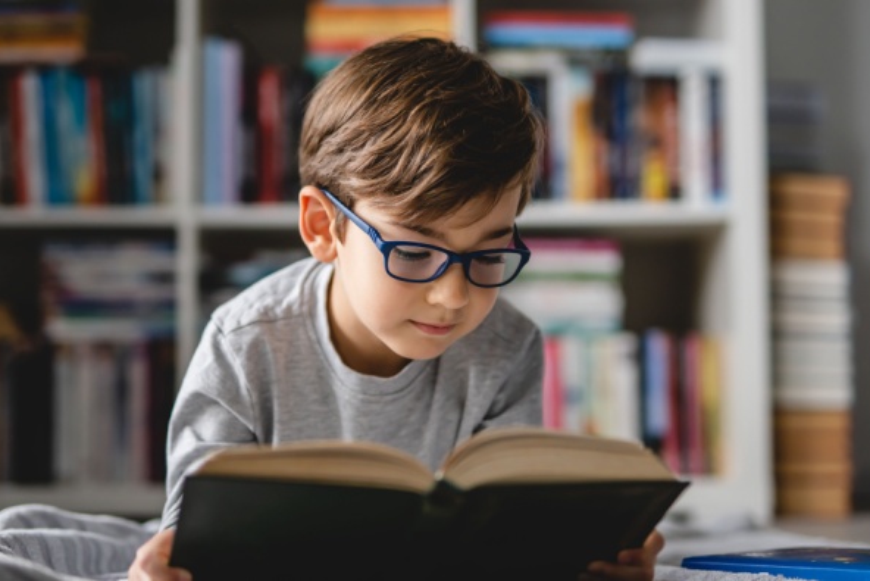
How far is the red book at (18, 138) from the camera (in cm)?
203.5
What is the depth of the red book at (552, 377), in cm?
202.3
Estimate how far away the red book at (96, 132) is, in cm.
204.5
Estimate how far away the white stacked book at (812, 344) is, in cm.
203.7
